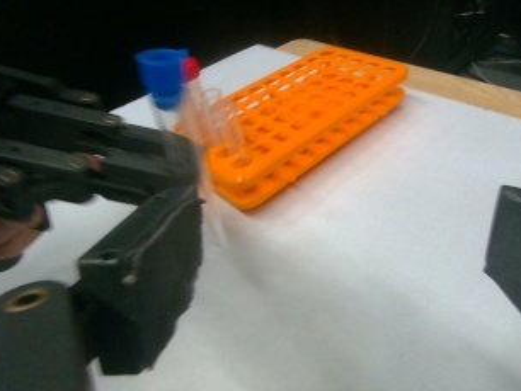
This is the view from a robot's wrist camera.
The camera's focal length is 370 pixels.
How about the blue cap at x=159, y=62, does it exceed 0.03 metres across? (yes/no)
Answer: No
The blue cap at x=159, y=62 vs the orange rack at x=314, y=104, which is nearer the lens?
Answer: The blue cap
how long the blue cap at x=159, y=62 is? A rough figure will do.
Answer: About 0.02 metres
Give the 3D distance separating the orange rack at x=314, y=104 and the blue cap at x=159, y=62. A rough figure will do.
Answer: About 0.23 metres
